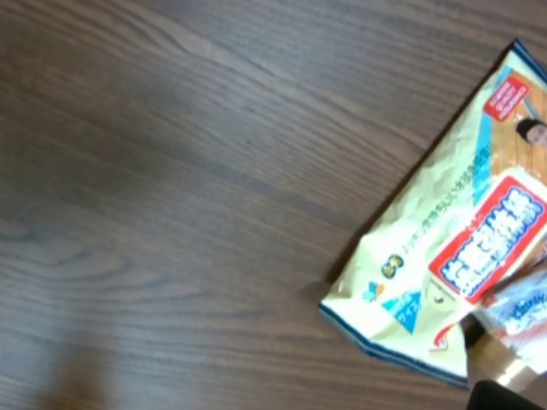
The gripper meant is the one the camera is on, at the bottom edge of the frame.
Input: The foil snack pouch at <523, 174> — how far ahead of the fingertips along the approach axis?
A: 24.3 centimetres
B: 5.2 centimetres
C: 11.3 centimetres
Output: A: 24.3 centimetres
Input: Hey, is the cream tube at <543, 313> within 18 centimetres of your fingertips right now?
A: No
B: Yes
Output: A: No
Input: Is the foil snack pouch at <523, 174> rightward of where the gripper currently is?
A: Yes
B: No
Output: A: Yes
